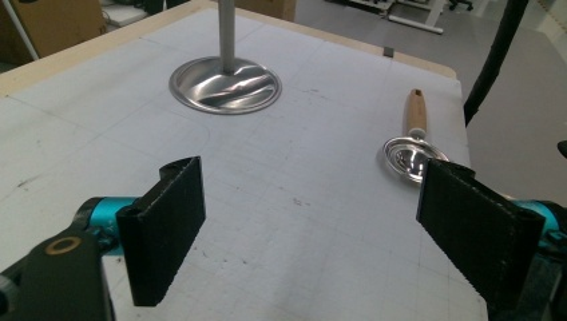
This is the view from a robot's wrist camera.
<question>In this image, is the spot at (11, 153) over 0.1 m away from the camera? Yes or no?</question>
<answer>yes</answer>
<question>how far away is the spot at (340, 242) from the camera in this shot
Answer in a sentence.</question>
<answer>By my estimate, the spot at (340, 242) is 0.242 m from the camera.</answer>
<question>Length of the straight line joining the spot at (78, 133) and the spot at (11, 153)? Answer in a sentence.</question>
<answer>The distance of the spot at (78, 133) from the spot at (11, 153) is about 0.054 m.</answer>
